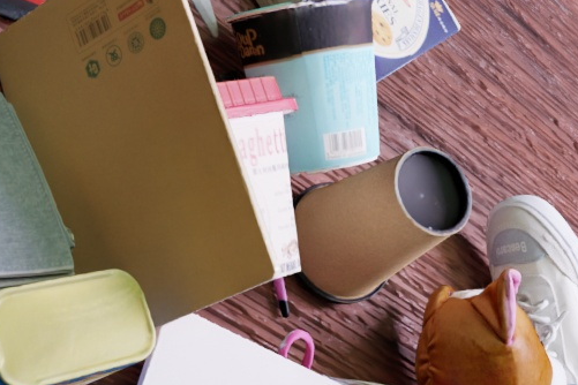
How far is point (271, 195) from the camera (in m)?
0.75
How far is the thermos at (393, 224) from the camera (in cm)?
73.7
